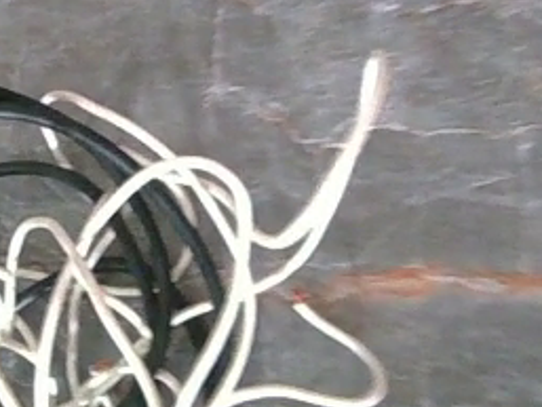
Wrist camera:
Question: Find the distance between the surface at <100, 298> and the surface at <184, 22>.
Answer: About 0.070 m apart.

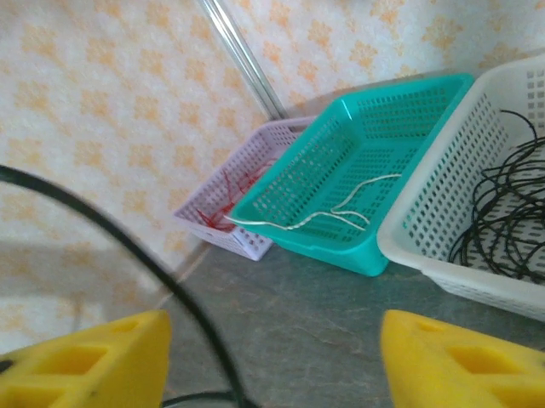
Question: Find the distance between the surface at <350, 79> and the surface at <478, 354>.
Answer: About 0.658 m apart.

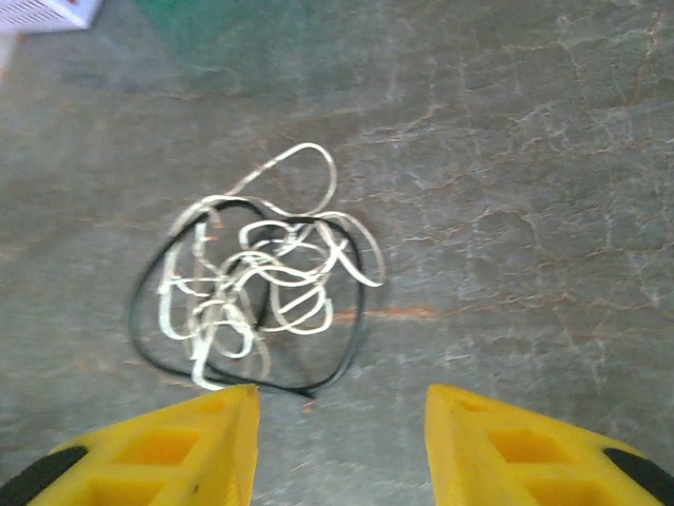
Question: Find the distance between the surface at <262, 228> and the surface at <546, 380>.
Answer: About 0.152 m apart.

